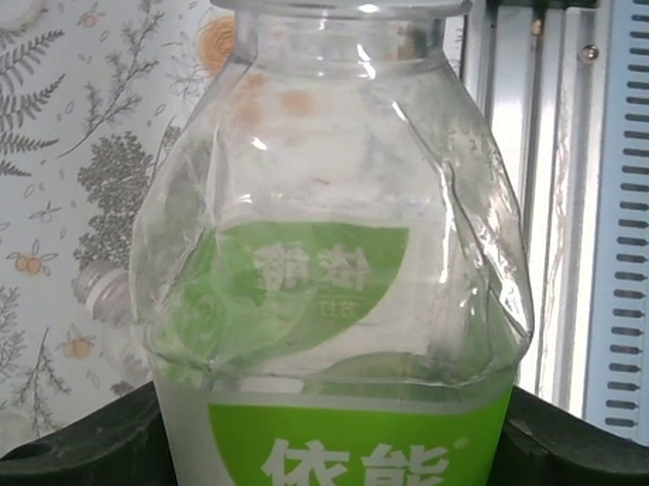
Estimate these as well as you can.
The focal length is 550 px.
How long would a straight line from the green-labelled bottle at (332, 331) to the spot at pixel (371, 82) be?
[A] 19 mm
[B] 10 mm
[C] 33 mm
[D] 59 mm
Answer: C
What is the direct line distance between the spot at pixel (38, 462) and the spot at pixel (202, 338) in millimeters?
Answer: 24 mm.
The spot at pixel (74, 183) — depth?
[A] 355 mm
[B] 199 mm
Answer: A
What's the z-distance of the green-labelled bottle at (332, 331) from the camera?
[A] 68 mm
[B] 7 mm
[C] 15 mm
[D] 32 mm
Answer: A
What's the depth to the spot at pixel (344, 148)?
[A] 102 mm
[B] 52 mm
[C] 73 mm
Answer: C
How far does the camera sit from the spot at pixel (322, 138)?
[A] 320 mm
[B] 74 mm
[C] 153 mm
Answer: B
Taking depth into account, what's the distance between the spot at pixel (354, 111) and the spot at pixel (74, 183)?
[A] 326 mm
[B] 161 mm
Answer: A
